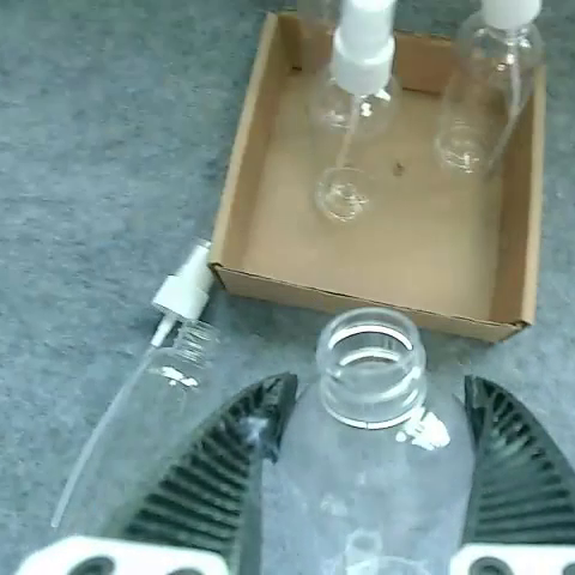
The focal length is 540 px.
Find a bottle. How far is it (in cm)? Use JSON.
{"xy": [500, 47], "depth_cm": 23.6}
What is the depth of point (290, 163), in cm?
31.4
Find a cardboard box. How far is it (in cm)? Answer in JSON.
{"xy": [443, 250], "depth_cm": 30.4}
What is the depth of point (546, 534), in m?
0.080
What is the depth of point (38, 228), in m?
0.291
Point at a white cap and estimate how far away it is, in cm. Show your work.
Position in the image: (363, 42)
Opposite edges: (334, 46), (395, 48)
Size in the image = √((395 − 334)² + (48 − 46)²) = 61 px
Physical size ≈ 2.2 cm
Distance = focal length × physical size ÷ size in the image = 540 × 2.2 ÷ 61 = 19.5 cm
